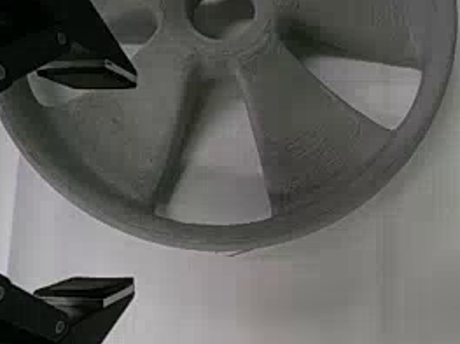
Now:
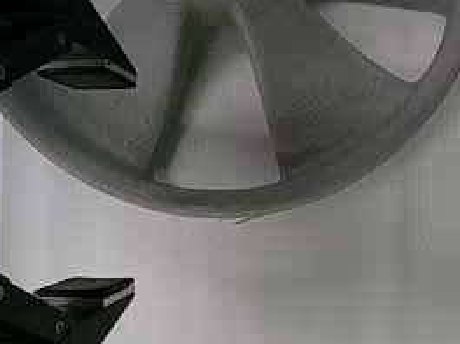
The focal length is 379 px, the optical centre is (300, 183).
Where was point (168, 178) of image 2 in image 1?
[168, 214]
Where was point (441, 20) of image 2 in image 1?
[417, 74]
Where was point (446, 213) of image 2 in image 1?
[425, 248]
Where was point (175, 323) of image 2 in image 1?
out of view
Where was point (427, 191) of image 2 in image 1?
[407, 227]
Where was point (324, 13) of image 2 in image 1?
[312, 68]
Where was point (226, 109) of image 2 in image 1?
[224, 151]
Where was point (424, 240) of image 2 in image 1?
[404, 273]
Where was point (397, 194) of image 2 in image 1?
[380, 230]
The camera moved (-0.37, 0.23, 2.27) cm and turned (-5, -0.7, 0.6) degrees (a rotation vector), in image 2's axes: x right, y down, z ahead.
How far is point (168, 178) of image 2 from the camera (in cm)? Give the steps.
Match in image 1: (168, 214)
Lens distortion: small
Without the rotation = (168, 214) rotated by (5, 0.7, -0.6) degrees = (174, 182)
Disparity in x = 174 - 168 = 6 px, too small to triangulate
Estimated depth ≈ 24.1 cm
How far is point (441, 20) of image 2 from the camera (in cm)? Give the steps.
Match in image 1: (417, 74)
Lens distortion: small
Without the rotation = (417, 74) rotated by (5, 0.7, -0.6) degrees = (424, 35)
Disparity in x = 424 - 441 = -17 px
Pixels from centre = 424 - 300 = 124 px
Depth = (focal length × move right - pixels from centre × move ahead) / disparity = (379 × (-0.37) - 124 × 2.27) / (-17) = (-140.23 - 281.48) / (-17) = -421.71 / (-17) = 24.8 cm
